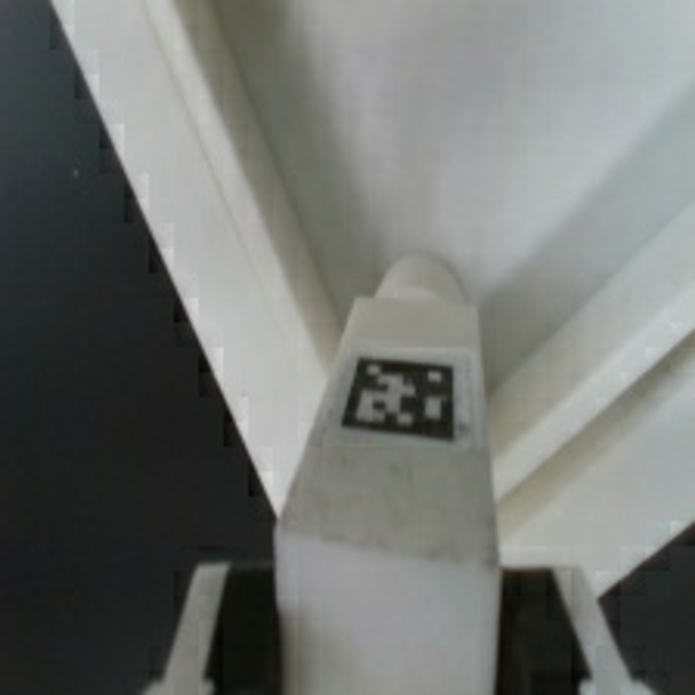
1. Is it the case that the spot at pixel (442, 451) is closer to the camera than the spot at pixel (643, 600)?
Yes
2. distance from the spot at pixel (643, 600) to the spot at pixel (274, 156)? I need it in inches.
In the real scene, the spot at pixel (643, 600) and the spot at pixel (274, 156) are separated by 5.5 inches, point to point.
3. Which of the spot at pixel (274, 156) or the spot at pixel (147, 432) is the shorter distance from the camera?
Comparing the spot at pixel (274, 156) and the spot at pixel (147, 432), the smaller distance from the camera belongs to the spot at pixel (274, 156).
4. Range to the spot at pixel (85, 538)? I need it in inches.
From where the picture was taken, the spot at pixel (85, 538) is about 7.5 inches away.
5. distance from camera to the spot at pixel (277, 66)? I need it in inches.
The estimated depth of the spot at pixel (277, 66) from the camera is 5.6 inches.
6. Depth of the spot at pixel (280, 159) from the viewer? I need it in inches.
The spot at pixel (280, 159) lies at roughly 5.8 inches from the camera.
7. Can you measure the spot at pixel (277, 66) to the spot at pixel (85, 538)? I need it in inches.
The real-world distance between the spot at pixel (277, 66) and the spot at pixel (85, 538) is approximately 5.0 inches.
